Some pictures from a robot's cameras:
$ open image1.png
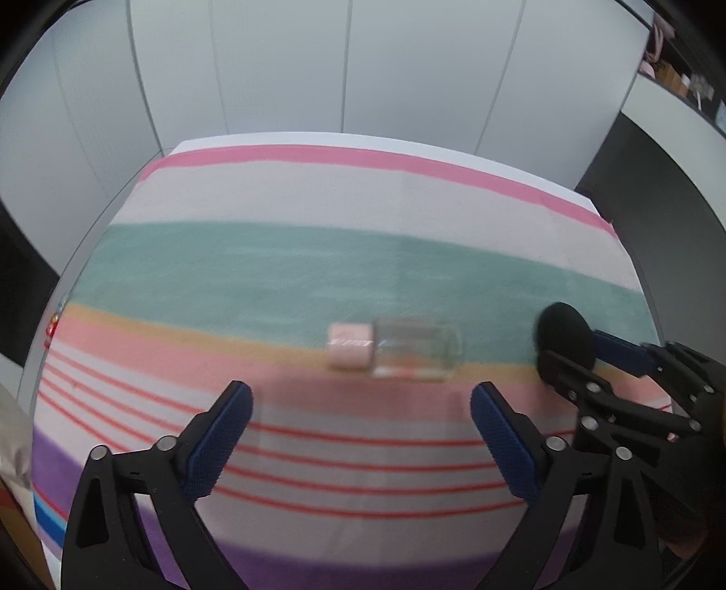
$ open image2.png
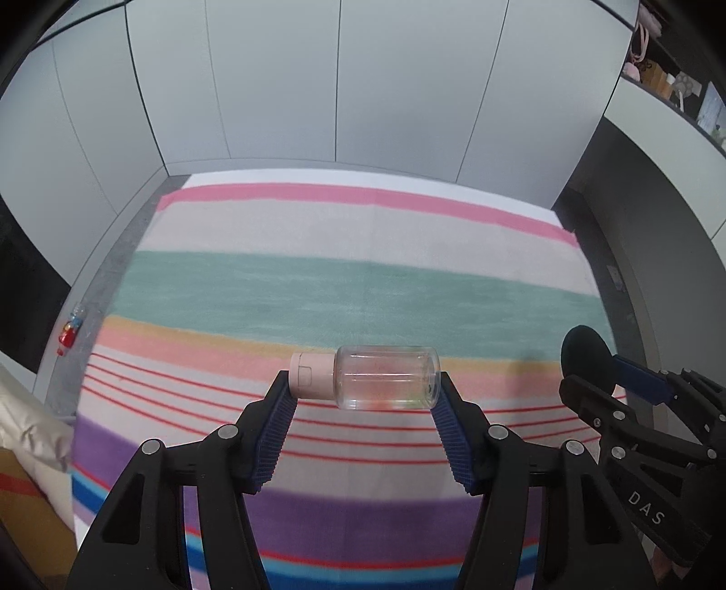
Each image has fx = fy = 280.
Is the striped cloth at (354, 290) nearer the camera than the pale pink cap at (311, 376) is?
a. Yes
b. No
b.
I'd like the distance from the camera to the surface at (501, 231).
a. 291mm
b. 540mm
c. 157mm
a.
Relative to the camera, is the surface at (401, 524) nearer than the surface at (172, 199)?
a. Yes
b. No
a.
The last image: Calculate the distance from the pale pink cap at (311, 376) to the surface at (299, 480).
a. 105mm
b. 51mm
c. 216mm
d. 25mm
a.
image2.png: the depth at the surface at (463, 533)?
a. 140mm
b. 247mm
a.
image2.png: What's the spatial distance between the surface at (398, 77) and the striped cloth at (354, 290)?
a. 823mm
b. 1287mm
a.
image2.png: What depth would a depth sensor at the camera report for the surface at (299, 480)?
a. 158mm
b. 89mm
a.
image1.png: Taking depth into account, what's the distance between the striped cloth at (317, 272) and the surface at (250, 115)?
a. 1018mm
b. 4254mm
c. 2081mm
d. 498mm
a.
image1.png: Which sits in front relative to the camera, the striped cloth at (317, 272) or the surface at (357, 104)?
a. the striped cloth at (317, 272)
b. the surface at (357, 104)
a.
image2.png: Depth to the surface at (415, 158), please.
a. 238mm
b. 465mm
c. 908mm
c.
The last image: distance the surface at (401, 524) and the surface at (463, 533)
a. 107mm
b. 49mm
b.
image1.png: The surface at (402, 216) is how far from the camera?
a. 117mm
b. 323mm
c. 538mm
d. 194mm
d.
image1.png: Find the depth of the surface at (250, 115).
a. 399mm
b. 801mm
b.
